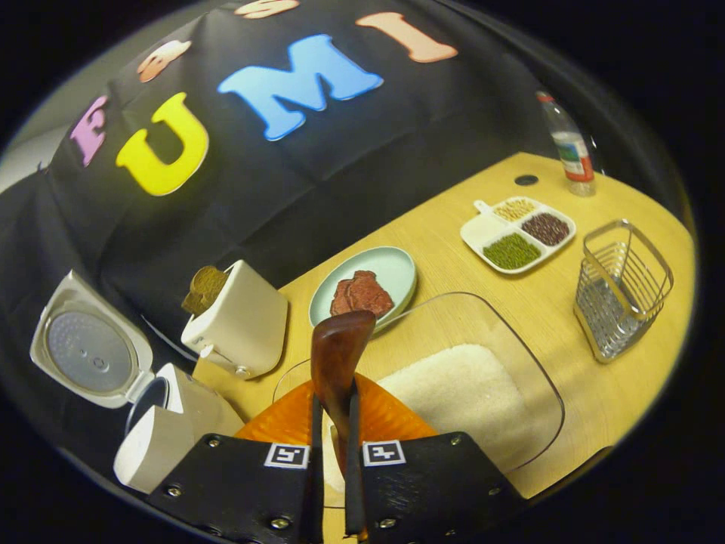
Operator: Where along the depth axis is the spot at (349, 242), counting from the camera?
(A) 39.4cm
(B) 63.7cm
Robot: B
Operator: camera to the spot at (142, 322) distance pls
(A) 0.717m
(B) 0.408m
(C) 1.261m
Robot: A
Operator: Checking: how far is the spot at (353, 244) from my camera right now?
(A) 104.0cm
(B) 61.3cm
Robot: B
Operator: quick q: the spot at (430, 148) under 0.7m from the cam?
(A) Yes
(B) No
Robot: A
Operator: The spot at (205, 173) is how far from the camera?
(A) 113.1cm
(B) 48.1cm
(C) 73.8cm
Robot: B
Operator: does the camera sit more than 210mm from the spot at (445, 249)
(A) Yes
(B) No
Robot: A
